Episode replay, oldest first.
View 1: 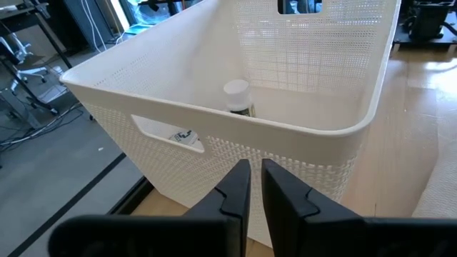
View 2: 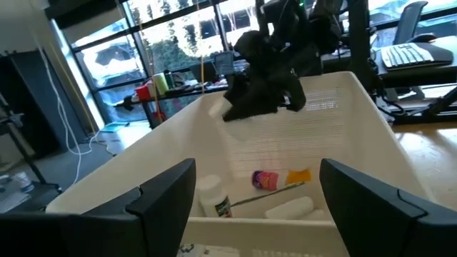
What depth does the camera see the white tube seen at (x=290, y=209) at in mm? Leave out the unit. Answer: 369
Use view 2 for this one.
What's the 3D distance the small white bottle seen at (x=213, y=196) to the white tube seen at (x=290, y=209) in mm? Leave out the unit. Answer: 125
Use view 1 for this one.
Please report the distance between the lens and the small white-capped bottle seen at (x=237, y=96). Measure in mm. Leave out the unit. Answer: 361
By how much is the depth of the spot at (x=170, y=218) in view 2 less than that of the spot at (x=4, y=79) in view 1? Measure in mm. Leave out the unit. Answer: 2452
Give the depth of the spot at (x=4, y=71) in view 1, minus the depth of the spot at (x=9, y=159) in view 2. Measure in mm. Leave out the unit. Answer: -604
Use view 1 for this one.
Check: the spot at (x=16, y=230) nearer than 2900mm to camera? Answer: yes
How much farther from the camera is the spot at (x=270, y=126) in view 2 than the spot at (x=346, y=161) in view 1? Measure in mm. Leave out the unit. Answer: 365
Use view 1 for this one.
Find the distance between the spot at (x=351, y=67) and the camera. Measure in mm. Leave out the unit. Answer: 396
